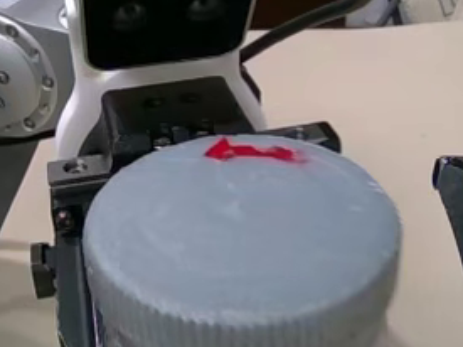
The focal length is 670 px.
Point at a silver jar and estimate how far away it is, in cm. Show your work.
Pixel: (241, 253)
Edge pixels: (103, 336), (384, 336)
Size in the image = 384 - 103 = 281 px
Real size ≈ 4.2 cm
Distance from the camera = focal length × real size / size in the image = 670 × 4.2 / 281 = 10.0 cm
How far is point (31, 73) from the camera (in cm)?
25.8
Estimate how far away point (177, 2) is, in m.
0.157
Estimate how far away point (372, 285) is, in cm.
9.0
